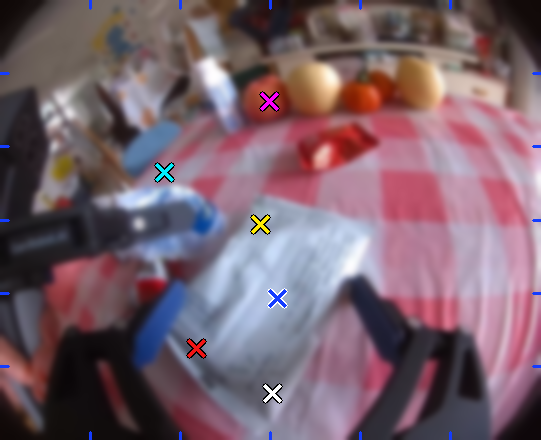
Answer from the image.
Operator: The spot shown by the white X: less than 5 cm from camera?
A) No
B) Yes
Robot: A)
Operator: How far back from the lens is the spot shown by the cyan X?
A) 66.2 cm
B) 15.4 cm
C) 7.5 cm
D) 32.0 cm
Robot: D)
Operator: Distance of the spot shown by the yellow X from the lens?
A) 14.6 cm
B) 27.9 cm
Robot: A)
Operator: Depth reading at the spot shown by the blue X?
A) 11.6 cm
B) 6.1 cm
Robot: A)
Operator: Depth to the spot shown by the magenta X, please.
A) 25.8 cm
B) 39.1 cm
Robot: A)
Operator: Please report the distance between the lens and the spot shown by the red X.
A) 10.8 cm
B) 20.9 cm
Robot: A)
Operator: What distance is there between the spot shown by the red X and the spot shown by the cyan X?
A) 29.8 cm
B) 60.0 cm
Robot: A)
